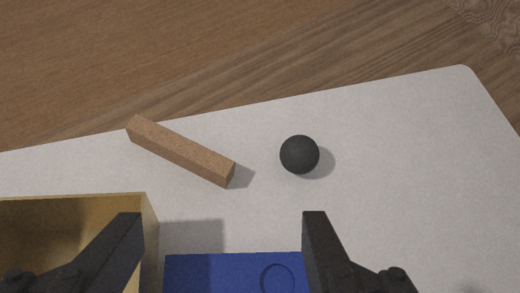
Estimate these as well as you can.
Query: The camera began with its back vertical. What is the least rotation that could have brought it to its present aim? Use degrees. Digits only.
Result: 61
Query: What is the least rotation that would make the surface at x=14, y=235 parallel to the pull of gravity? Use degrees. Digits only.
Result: 0
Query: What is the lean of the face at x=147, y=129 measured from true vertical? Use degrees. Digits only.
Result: 90
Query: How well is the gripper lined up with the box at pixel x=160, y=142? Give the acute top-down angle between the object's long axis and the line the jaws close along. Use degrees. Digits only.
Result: 26
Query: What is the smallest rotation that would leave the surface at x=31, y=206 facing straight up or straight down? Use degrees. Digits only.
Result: 90
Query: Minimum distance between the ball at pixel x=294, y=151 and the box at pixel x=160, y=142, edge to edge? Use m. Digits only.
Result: 0.046
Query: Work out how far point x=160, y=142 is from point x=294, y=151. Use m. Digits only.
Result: 0.127
